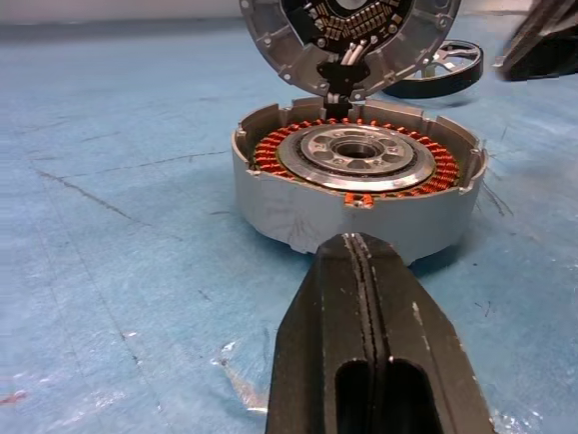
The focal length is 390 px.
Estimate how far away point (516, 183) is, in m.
0.197
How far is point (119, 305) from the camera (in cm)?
11.9
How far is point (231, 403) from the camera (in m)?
0.096
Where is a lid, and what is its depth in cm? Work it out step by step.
Location: (342, 32)
Edge pixels: (252, 35), (445, 35)
Span in the image = 445 − 252 = 193 px
True span ≈ 8.7 cm
Depth = focal length × true span / span in the image = 390 × 8.7 / 193 = 17.6 cm
